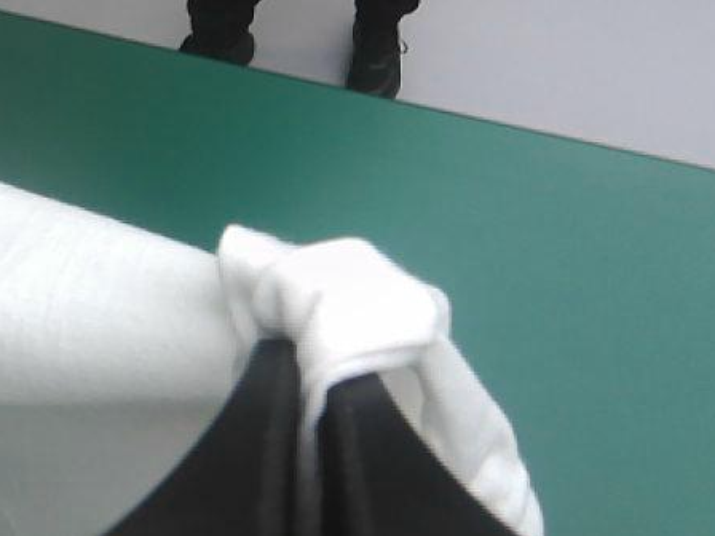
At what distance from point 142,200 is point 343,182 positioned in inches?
5.66

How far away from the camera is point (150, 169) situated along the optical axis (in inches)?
22.06

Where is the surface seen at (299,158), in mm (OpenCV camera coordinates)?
(-42, -80, 571)

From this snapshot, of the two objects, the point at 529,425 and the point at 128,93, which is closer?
the point at 529,425

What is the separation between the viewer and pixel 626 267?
54.0cm

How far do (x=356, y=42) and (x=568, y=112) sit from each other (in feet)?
1.407

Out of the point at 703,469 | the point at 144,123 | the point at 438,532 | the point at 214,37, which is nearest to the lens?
the point at 438,532

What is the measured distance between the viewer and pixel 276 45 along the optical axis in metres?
1.603

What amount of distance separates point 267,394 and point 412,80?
1.511m

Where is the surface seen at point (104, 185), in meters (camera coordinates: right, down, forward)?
(-0.181, -0.058, 0.552)

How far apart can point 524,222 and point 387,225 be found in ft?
0.309

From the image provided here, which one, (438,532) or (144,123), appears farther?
(144,123)

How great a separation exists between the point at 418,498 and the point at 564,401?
43.2cm

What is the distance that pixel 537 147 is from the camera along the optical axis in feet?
1.921

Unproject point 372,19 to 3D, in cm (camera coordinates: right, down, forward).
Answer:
(2.9, -46.0, 143.3)

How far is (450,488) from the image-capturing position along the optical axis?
3.28 inches

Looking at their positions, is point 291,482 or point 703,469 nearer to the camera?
point 291,482

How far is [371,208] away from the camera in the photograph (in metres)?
0.553

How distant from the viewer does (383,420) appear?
9.6 centimetres

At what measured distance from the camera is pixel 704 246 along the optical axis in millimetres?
550

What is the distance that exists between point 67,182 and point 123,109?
7.6cm

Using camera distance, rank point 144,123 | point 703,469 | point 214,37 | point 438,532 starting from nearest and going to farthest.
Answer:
point 438,532 → point 703,469 → point 144,123 → point 214,37

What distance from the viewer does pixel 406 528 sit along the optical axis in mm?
75
